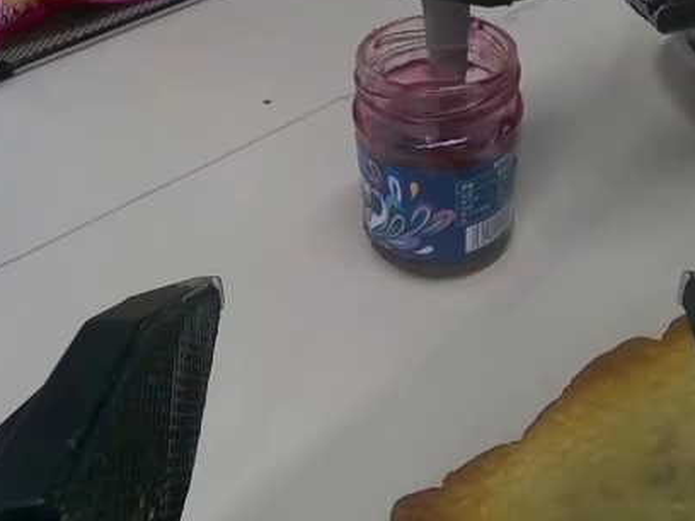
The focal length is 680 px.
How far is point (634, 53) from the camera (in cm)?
35.1
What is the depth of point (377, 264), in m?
0.252
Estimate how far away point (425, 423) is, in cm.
20.2
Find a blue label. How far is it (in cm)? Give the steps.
Position in the image: (435, 218)
Edge pixels: (365, 205), (511, 210)
Apparent span = √((511 − 365)² + (210 − 205)²) = 146 px
Actual span ≈ 5.1 cm
Depth = focal length × actual span / apparent span = 680 × 5.1 / 146 = 23.8 cm
